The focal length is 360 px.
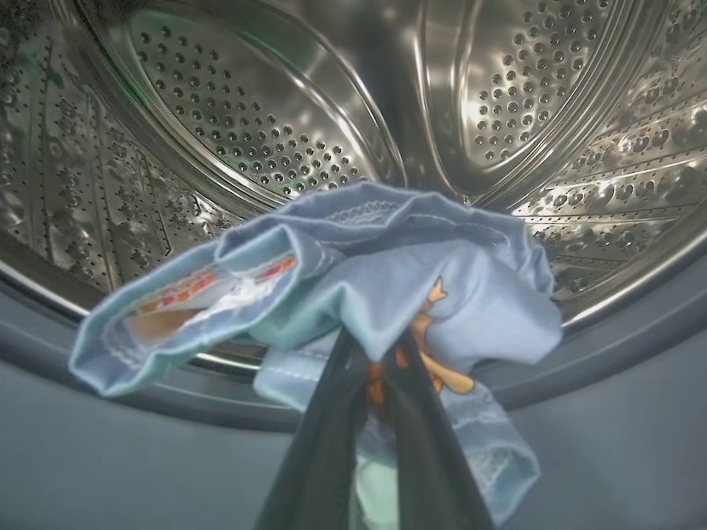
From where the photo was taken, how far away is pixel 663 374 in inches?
3.91

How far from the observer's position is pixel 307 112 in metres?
0.380

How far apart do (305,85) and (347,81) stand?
0.142 ft

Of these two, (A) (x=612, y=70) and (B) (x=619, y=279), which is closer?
(B) (x=619, y=279)

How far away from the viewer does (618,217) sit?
0.269 metres

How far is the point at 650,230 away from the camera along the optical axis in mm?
238

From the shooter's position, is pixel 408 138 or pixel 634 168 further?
pixel 408 138

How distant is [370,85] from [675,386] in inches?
13.84

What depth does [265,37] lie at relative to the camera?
346 millimetres

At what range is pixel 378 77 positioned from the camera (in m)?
0.355

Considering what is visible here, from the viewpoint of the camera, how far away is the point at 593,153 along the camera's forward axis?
1.007ft

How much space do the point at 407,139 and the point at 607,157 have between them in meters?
0.190

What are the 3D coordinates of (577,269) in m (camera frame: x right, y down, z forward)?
(0.176, 0.004, 0.270)

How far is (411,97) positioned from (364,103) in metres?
0.050

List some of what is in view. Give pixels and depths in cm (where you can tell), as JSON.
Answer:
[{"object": "steel drum", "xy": [244, 132]}, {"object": "light blue garment", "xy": [426, 284]}, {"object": "grey gasket", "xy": [651, 413], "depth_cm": 9.8}]

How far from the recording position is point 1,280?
14.9cm

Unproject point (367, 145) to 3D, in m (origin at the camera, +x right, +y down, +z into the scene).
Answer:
(0.016, -0.130, 0.395)

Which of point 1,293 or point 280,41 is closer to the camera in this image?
point 1,293
